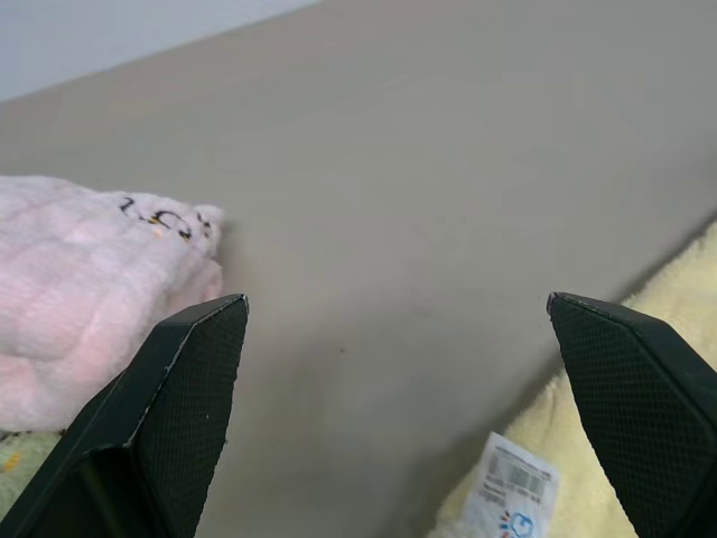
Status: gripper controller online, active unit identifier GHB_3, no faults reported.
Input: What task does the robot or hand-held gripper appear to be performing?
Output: Apparently handling soft cloths or towels
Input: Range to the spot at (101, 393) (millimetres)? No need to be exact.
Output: 65
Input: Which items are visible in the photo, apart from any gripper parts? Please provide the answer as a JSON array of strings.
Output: ["pink plush fabric", "yellow plush fabric", "green fabric", "white tag with a barcode", "grey surface"]
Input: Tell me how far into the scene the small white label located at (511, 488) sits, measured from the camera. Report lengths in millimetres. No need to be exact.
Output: 137
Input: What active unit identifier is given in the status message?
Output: GHB_3
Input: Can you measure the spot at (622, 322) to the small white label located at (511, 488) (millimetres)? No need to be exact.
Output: 83
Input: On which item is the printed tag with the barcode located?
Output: On the yellow plush fabric
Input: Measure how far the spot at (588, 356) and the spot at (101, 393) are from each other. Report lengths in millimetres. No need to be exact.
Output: 87
